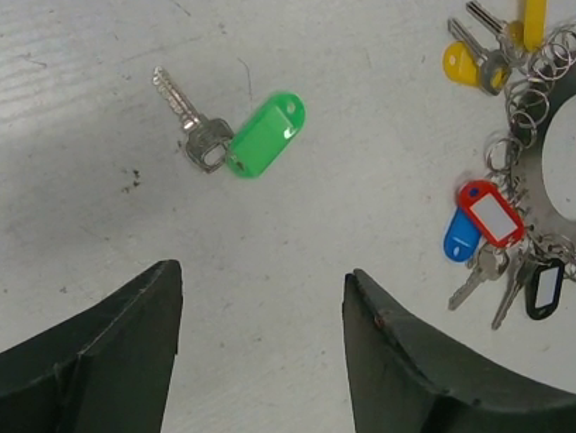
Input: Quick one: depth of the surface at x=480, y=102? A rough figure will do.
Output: roughly 32 cm
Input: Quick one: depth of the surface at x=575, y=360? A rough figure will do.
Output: roughly 39 cm
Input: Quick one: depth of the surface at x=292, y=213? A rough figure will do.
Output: roughly 28 cm
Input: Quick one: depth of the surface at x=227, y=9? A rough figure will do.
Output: roughly 25 cm
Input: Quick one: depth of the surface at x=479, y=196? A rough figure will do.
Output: roughly 32 cm
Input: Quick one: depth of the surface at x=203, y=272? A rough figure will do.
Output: roughly 27 cm
